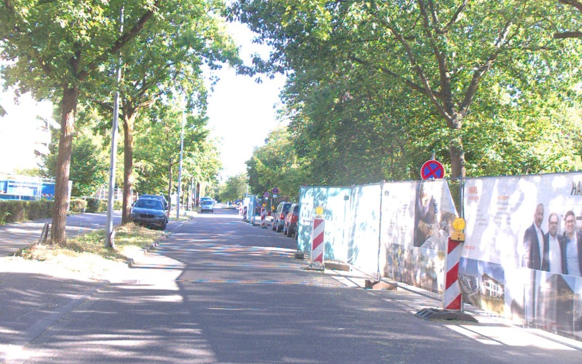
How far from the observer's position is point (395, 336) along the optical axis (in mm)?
8304

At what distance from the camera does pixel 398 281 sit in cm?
1358

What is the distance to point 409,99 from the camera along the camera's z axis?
98.6 feet

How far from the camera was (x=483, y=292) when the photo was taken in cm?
992

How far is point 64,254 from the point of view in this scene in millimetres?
14653

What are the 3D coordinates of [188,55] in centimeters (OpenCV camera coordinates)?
(-384, -450, 2609)

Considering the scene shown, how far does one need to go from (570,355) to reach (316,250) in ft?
30.6

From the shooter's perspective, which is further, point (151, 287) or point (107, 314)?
point (151, 287)

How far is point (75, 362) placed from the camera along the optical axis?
6573mm

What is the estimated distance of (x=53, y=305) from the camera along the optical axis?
9599 mm

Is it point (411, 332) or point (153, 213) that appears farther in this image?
point (153, 213)

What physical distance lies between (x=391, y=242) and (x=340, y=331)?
497cm

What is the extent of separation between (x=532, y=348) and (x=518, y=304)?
0.62 m

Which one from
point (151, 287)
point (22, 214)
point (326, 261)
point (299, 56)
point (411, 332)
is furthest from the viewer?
point (22, 214)

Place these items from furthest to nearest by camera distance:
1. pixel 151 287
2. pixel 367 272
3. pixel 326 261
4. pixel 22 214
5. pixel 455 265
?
pixel 22 214 > pixel 326 261 > pixel 367 272 > pixel 151 287 > pixel 455 265

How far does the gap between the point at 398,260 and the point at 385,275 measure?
750 millimetres

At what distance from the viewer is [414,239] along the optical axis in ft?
39.6

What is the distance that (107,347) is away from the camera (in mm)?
7257

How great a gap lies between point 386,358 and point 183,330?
2557 mm

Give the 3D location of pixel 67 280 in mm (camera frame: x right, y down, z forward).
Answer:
(-3977, 1667, 12252)

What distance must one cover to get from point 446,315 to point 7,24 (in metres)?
9.48

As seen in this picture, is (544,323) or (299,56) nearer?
(544,323)

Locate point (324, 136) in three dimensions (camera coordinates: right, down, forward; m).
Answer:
(1.64, -2.11, 34.65)
